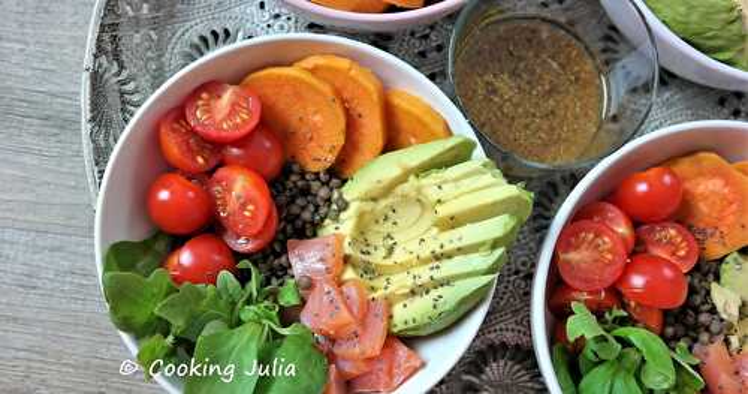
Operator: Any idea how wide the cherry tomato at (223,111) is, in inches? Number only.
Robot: 1.2
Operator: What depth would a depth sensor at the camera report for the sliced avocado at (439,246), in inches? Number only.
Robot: 21.3
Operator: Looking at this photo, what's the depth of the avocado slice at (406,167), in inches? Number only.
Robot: 21.6
